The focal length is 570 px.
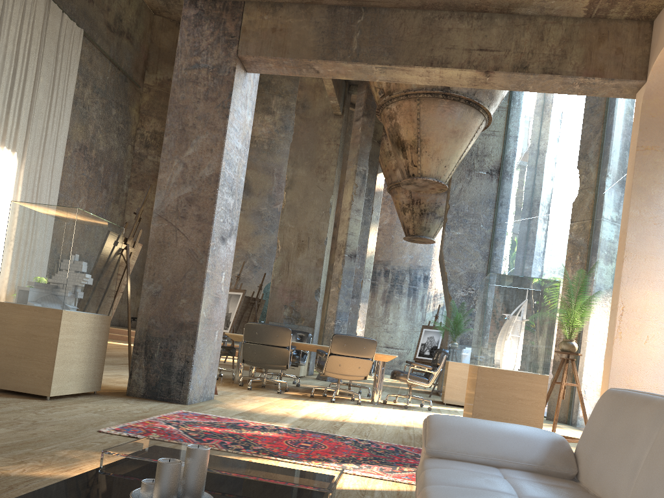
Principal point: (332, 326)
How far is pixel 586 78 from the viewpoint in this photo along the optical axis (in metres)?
4.94

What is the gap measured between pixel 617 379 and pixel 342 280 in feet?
22.8

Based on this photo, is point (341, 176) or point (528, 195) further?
point (528, 195)

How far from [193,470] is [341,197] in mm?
18913

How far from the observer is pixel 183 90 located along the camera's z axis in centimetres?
544

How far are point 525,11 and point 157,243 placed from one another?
12.8 feet

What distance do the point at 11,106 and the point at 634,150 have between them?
14.3 m

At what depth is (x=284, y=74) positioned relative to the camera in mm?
5629

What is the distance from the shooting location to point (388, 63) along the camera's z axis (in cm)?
518

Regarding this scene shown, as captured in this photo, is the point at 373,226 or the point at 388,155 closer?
the point at 388,155

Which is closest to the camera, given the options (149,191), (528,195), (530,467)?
(530,467)

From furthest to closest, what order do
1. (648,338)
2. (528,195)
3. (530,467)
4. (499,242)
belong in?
(528,195)
(499,242)
(648,338)
(530,467)

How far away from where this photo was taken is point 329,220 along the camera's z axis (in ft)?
40.3

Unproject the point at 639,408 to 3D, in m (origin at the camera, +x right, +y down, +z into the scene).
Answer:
(0.98, 0.26, 1.81)

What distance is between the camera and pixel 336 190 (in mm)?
12706

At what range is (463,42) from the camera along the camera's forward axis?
5095 millimetres

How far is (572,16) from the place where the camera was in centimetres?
497

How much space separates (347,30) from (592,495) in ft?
15.6

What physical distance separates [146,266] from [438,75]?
3.25 meters

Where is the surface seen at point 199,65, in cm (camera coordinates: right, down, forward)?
(-126, -249, 543)

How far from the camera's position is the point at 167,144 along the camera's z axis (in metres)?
5.44

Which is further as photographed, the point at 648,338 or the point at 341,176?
the point at 341,176

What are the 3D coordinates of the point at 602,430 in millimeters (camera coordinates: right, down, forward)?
(954, 368, 2013)
